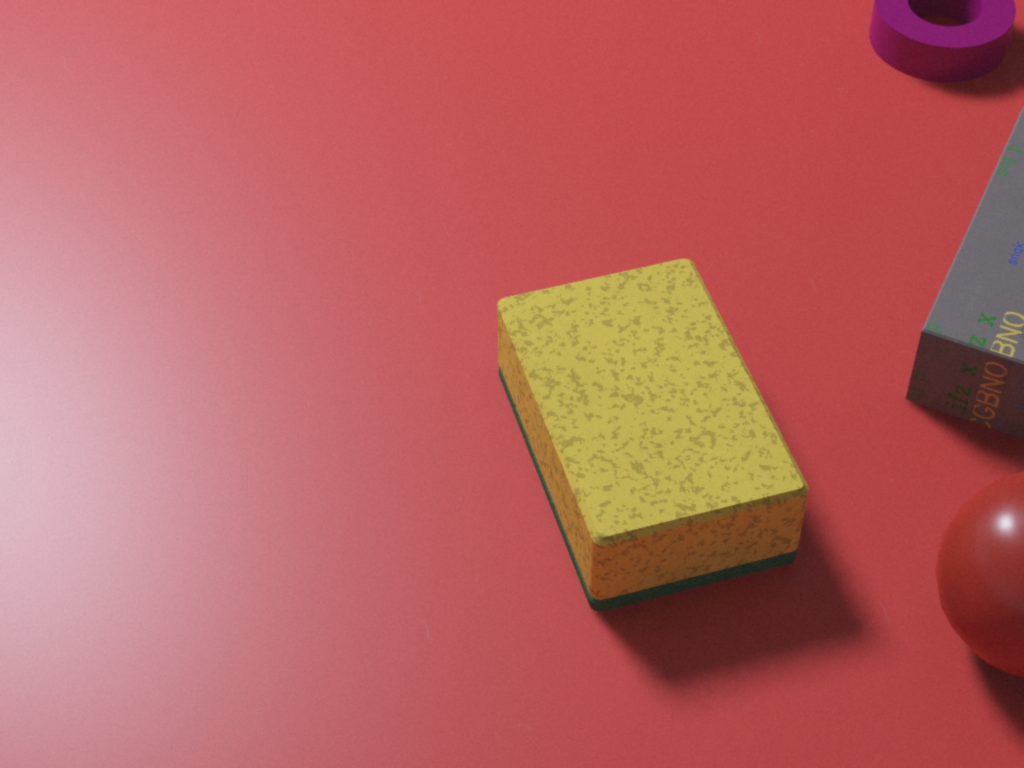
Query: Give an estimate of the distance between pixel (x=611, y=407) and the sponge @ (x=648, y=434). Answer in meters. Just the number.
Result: 0.017
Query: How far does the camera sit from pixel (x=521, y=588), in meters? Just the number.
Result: 0.623
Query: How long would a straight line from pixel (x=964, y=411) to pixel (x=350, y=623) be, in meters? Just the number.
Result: 0.233
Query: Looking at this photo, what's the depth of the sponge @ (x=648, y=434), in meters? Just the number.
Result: 0.615
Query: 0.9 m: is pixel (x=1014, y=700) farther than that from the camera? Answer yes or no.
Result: No
